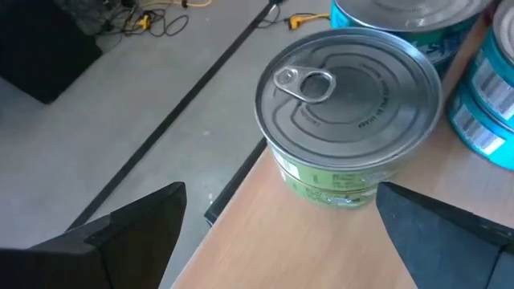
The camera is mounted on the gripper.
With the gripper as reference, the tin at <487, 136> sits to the right.
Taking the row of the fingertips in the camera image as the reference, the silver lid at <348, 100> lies above it.
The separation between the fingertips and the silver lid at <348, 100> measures 5cm.
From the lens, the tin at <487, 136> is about 14cm away.
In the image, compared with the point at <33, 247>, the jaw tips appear higher.
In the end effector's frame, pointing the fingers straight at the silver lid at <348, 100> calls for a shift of 3cm to the right and 3cm up.
